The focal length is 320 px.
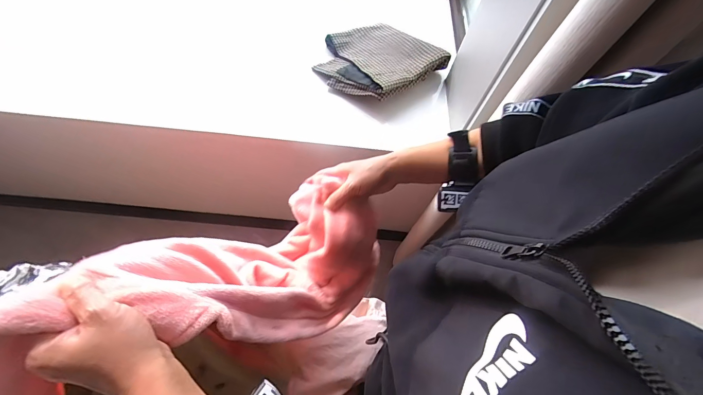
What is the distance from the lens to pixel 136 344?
0.800 ft

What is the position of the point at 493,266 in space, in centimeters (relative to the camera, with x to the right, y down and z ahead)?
(9.0, 4.4, 20.5)

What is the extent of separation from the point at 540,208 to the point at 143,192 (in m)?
1.305

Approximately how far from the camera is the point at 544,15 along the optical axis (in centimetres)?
50.6

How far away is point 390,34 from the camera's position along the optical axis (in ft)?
3.409

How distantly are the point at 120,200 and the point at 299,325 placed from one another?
43.63 inches

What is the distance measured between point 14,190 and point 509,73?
1578 millimetres

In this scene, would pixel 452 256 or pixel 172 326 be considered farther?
pixel 172 326

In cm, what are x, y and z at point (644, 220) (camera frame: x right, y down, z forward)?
(13.6, 1.1, 14.9)

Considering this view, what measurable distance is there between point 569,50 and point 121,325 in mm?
549

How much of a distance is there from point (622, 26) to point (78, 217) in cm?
169.1

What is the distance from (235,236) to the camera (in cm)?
139.5

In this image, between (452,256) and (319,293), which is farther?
(319,293)

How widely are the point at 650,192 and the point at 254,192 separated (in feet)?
3.634

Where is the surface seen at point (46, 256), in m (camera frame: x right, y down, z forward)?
(-1.200, 0.232, 1.262)

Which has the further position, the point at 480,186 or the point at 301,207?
the point at 301,207

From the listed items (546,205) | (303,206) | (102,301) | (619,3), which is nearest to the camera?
(546,205)

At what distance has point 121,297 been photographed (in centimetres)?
26.4

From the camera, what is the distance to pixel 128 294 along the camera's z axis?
26.9 centimetres

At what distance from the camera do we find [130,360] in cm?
23.6

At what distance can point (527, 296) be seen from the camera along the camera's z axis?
0.172m

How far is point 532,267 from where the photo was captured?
175 mm

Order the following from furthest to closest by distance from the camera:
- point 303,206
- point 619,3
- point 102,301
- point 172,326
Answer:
point 303,206 → point 619,3 → point 172,326 → point 102,301
